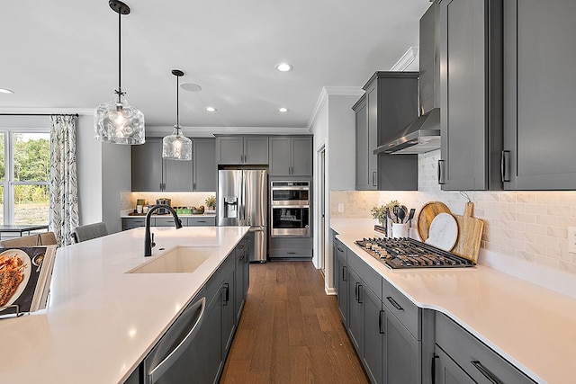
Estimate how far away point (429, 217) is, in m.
2.414
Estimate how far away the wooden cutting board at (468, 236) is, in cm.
189.1
